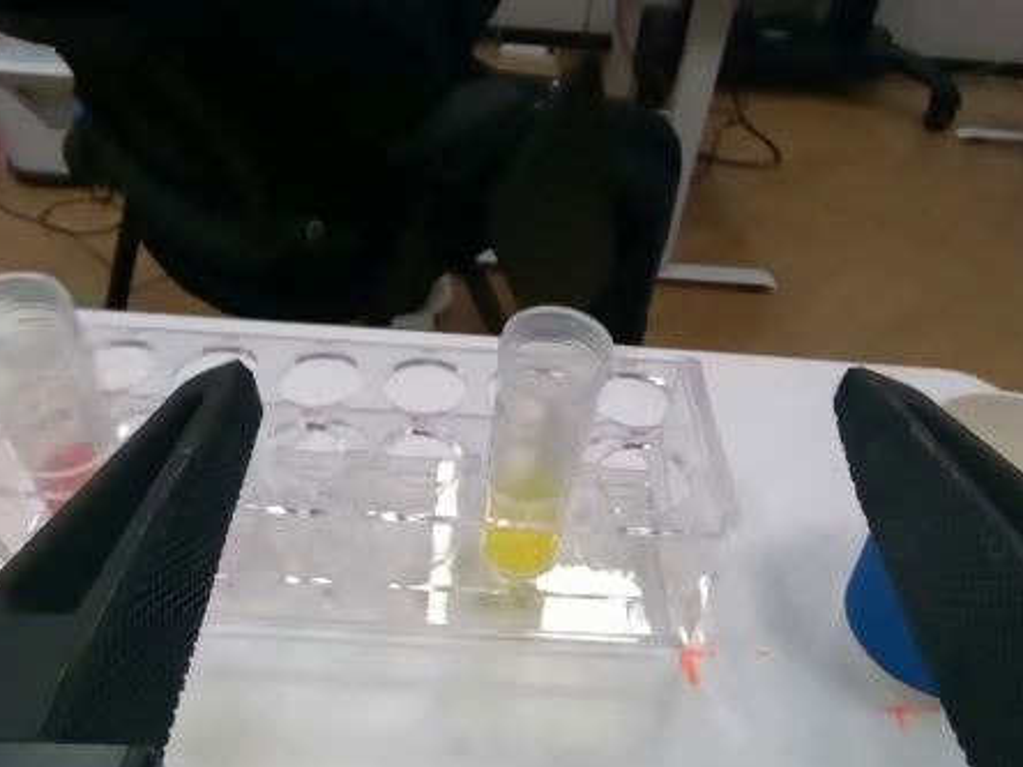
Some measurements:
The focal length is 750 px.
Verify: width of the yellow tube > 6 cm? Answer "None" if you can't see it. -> nope
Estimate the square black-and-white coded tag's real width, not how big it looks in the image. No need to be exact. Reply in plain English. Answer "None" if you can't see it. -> None
